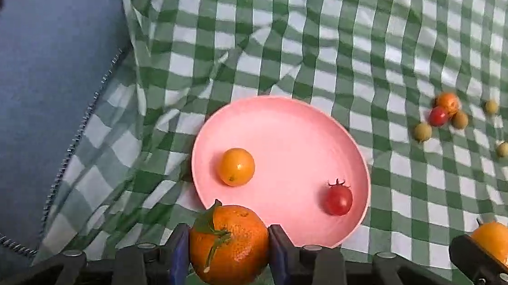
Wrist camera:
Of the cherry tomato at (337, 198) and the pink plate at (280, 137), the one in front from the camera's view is the cherry tomato.
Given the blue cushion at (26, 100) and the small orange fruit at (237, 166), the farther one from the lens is the small orange fruit.
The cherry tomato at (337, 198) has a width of 32 mm.
